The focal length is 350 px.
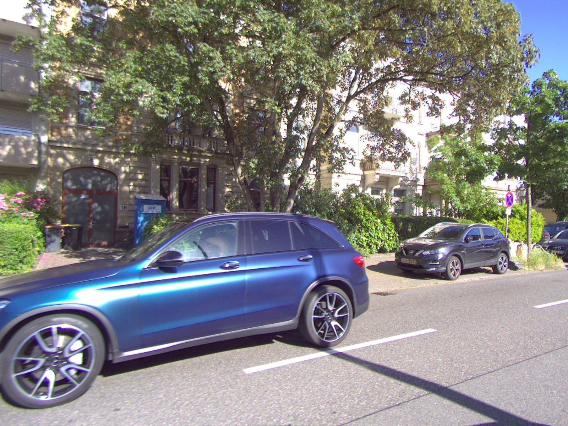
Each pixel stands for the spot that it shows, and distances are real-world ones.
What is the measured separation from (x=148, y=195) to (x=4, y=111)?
7.19 metres

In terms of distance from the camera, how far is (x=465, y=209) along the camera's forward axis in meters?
22.4

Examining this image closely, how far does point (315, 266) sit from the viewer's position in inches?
169

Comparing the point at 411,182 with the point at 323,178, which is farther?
the point at 411,182

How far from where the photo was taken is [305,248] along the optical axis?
4.34m

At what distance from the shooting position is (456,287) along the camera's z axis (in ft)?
27.8

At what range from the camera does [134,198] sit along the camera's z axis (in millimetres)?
14800

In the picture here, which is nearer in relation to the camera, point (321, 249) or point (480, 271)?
point (321, 249)

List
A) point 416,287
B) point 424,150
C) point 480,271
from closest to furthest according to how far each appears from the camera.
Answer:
point 416,287 → point 480,271 → point 424,150

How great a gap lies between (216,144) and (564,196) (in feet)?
113

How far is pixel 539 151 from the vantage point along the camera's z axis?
12058 millimetres

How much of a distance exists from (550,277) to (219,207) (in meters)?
13.9

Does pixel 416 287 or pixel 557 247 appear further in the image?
pixel 557 247

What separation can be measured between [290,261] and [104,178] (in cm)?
1580

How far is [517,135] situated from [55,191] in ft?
63.5

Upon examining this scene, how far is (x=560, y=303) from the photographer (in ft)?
21.5

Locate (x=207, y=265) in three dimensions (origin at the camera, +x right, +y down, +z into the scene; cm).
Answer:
(-81, 53, 369)

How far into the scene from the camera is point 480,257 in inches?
429

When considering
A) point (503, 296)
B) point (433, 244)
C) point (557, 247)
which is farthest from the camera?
point (557, 247)

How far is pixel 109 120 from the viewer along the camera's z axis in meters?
10.3

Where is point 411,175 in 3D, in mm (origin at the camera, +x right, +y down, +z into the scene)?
(9295, -2630, 25375)

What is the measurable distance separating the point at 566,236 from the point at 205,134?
57.8 ft

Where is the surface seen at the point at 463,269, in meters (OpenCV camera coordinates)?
(5.98, 1.82, 11.61)
